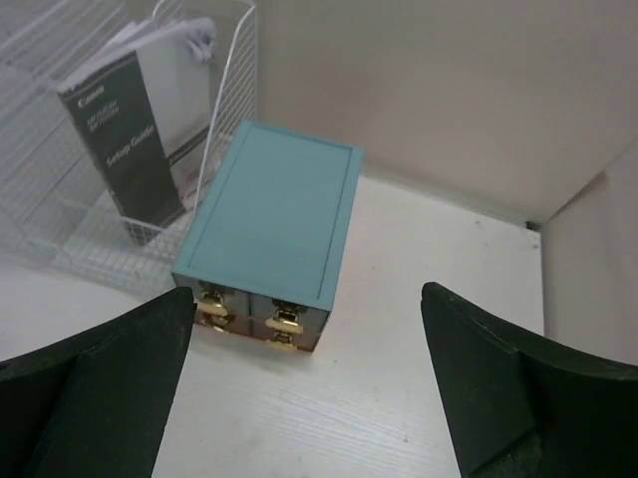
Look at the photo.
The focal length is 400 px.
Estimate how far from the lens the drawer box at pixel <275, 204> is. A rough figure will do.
approx. 0.44 meters
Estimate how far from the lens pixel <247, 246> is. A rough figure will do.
approx. 0.41 meters
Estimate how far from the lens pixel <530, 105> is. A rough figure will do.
approx. 0.52 meters
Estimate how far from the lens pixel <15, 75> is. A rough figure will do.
approx. 0.68 meters
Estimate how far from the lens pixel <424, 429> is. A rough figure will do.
approx. 0.47 meters
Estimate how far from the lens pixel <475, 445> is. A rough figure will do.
approx. 0.10 meters
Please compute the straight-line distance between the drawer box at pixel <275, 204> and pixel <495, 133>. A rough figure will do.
approx. 0.35 meters
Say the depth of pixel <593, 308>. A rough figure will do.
approx. 0.49 meters
